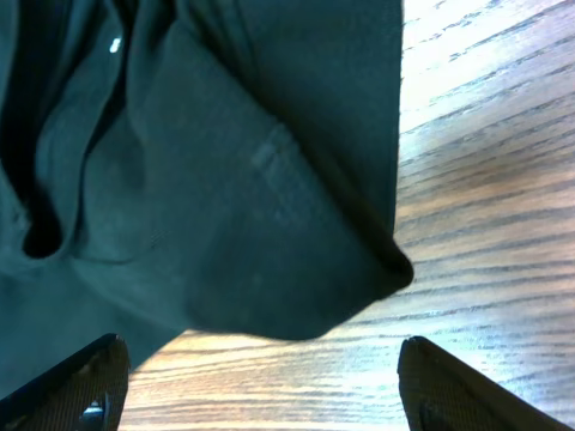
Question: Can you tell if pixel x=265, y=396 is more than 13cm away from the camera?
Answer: yes

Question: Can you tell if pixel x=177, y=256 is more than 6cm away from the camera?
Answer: yes

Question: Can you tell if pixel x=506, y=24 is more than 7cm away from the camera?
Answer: yes

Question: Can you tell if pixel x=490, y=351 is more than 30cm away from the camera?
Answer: no

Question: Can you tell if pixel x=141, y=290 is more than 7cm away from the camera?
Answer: yes

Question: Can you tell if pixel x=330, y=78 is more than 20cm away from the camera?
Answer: no

